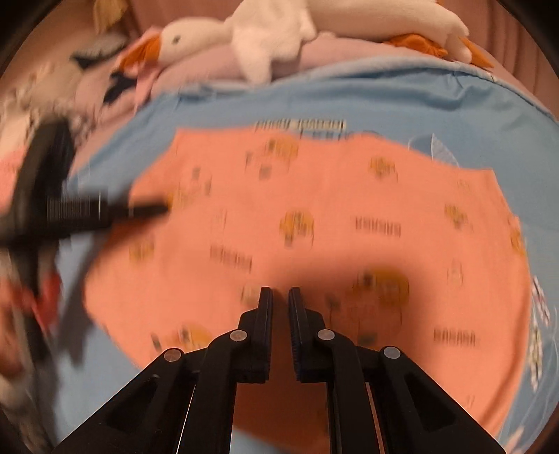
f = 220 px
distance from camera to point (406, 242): 12.8 centimetres
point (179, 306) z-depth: 14.2 centimetres
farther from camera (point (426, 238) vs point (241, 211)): point (241, 211)
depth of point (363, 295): 12.2 centimetres
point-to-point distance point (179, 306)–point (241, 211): 8.8 centimetres
